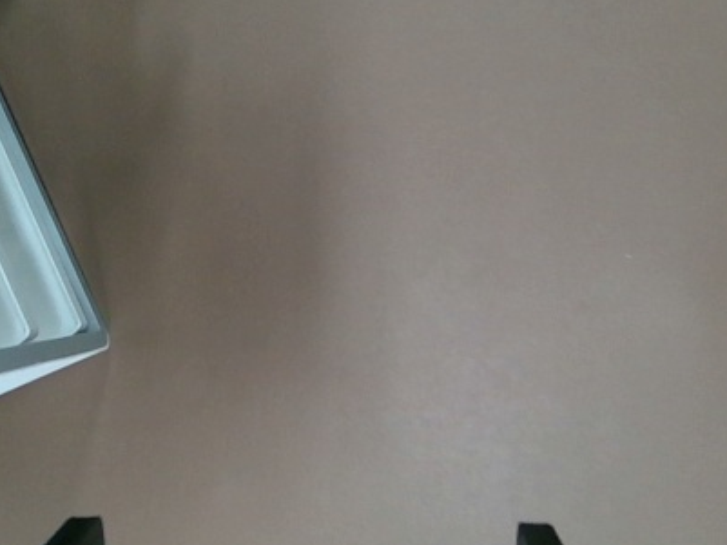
**How far from the camera would you say point (48,533) is?**
around 44.6 centimeters

**Is point (51,413) more than 100 centimeters from where the picture was taken?**
no

**What's the distance to point (608,415) from the camera position?**
around 43.9 centimeters

**Estimate depth: point (620,511).**
around 43.7 centimeters

**Quick one: depth of point (639,55)?**
around 44.2 centimeters

**Taking depth into account, what's the distance between point (48,533) and point (646,151)?**
around 45.3 centimeters

**Need depth of point (222,504) from the camera.**
around 44.4 centimeters

**Point (646,151) — depth?**
around 44.1 centimeters

